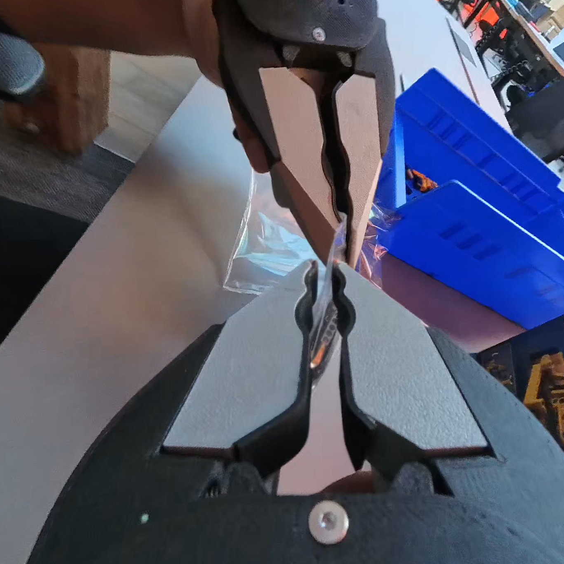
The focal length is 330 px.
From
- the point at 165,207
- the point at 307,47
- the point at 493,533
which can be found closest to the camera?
the point at 493,533

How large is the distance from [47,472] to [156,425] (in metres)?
0.118

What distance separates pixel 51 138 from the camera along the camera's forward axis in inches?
42.18

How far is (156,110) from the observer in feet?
4.378

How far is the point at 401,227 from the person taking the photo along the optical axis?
0.293 meters

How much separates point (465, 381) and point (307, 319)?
0.050 meters

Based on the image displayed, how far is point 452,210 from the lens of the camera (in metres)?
0.260

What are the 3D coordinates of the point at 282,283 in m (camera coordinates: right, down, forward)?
(0.002, 0.000, 0.117)

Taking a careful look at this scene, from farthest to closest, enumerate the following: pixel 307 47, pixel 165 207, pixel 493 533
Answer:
pixel 165 207
pixel 307 47
pixel 493 533

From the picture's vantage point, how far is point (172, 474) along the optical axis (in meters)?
0.062

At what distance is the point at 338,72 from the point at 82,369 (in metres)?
0.196

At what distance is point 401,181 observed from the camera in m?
0.307

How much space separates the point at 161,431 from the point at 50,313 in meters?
0.143

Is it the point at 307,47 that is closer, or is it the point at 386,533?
the point at 386,533

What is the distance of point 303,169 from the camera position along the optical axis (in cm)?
15.9

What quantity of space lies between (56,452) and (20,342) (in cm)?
5.3

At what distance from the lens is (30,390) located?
163mm

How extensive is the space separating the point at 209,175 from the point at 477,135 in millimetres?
344

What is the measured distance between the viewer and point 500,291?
1.078ft

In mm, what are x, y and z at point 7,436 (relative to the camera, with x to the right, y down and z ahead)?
(-111, 64, 153)

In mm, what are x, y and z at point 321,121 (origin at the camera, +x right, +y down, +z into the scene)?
(22, -78, 162)

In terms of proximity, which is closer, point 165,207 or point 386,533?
point 386,533
